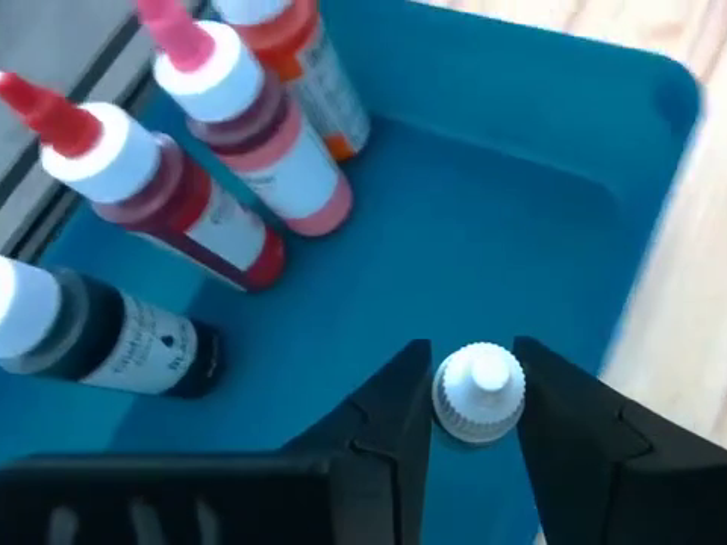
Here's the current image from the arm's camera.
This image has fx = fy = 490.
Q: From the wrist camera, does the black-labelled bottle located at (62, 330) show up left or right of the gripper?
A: Left
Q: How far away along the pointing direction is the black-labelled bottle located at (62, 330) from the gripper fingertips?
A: 3.4 centimetres
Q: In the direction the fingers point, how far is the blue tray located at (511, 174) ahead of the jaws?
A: 12.7 centimetres
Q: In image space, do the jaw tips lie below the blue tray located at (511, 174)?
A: Yes
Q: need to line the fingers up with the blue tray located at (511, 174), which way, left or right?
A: Right
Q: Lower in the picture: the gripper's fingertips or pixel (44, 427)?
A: Pixel (44, 427)
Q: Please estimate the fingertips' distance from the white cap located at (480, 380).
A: 2.6 centimetres
